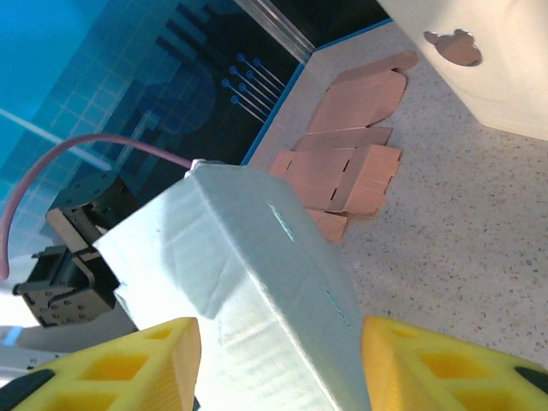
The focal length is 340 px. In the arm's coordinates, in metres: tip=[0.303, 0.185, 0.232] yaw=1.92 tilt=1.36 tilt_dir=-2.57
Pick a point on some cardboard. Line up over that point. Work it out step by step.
Cardboard: at (227, 252)
Going straight down, the gripper lands: below the image
Error right in the image ~ -0.009 m
Error up in the image ~ 0.026 m
Image right, in the arm's axes = (cos(yaw), sin(yaw)) = (cos(1.92), sin(1.92)) = (-0.342, 0.940)
Image up, in the arm's axes = (-sin(yaw), cos(yaw)) = (-0.940, -0.342)
Move = error right * image right + error up * image up = -0.009 * (-0.342, 0.940) + 0.026 * (-0.940, -0.342) = (-0.021, -0.017) m
New position = tip + move = (0.303, 0.185) + (-0.021, -0.017) = (0.282, 0.168) m
Distance to move = sqrt((-0.021)**2 + (-0.017)**2) = 0.027 m
Lined up to begin with (within 0.02 m)? 0.027 >= 0.02, so no
